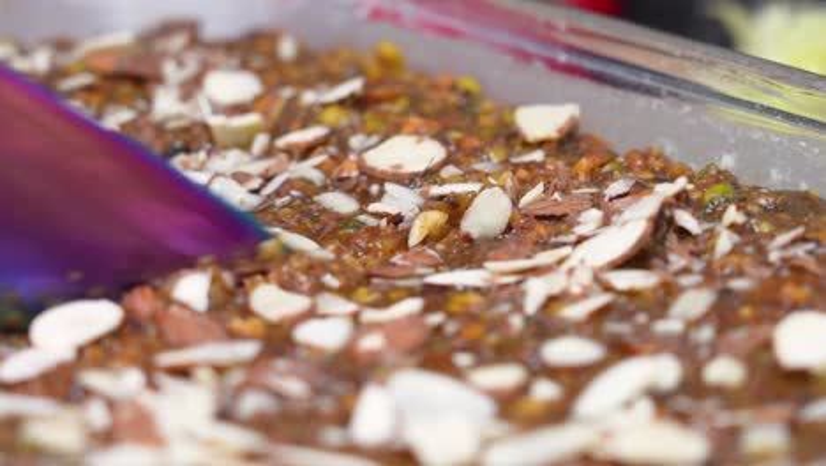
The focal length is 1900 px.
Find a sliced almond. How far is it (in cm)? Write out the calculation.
Location: (627, 383)
Edges: (572, 408), (678, 362)
Size in pixels = √((678 − 572)² + (408 − 362)²) = 116 px
Physical size ≈ 1.7 cm
Distance = focal length × physical size ÷ size in pixels = 1900 × 1.7 ÷ 116 = 27.8 cm
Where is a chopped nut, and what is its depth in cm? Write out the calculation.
Location: (75, 323)
Edges: (29, 336), (122, 311)
Size in pixels = √((122 − 29)² + (336 − 311)²) = 96 px
Physical size ≈ 1.6 cm
Distance = focal length × physical size ÷ size in pixels = 1900 × 1.6 ÷ 96 = 31.7 cm
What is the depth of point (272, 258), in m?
0.328
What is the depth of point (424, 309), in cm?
31.0
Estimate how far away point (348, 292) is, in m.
0.320
